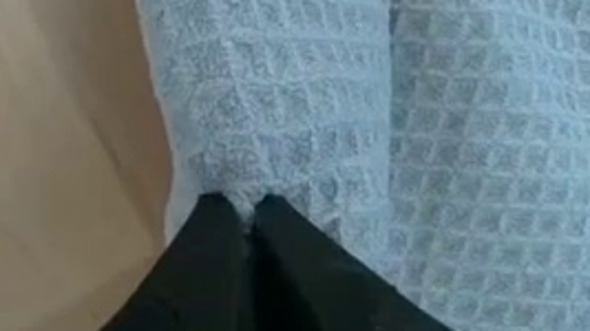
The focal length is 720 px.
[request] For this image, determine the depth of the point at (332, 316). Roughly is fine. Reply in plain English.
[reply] The distance from the camera to the point at (332, 316) is 3 in.
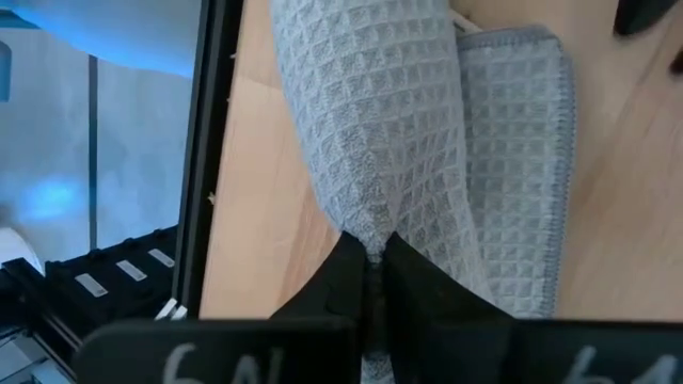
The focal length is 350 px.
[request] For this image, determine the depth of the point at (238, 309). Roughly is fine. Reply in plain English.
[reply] The distance from the camera to the point at (238, 309) is 10 in.
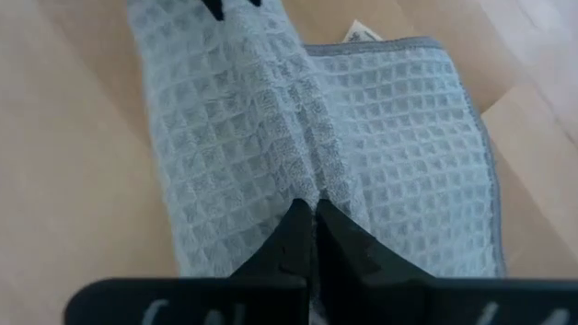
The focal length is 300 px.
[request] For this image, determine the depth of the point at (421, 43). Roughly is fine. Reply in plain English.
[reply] The distance from the camera to the point at (421, 43) is 6 in.
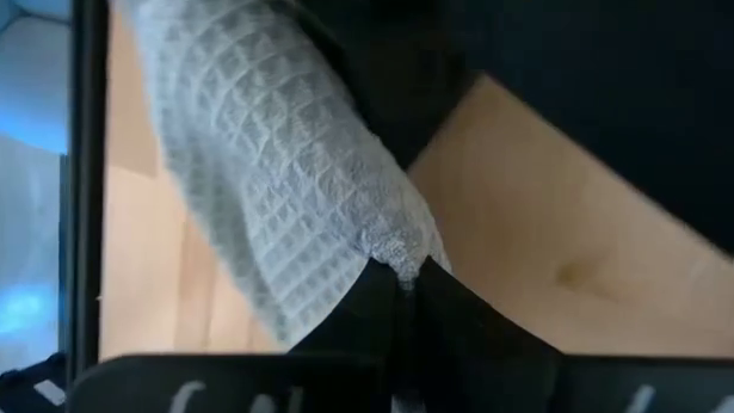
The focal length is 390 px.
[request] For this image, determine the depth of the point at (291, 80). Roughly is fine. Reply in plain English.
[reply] The distance from the camera to the point at (291, 80) is 4 in.
